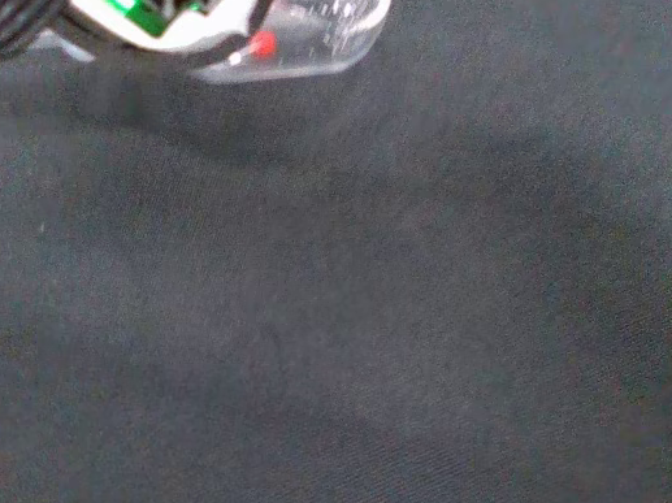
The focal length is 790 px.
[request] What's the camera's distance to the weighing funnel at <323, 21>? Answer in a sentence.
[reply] Seen from the camera, the weighing funnel at <323, 21> lies at a depth of 21.6 centimeters.
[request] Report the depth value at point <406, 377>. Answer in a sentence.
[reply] Measured from the camera, point <406, 377> is 17.7 centimeters away.
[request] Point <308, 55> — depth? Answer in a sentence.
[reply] The distance from the camera to point <308, 55> is 21.3 centimeters.
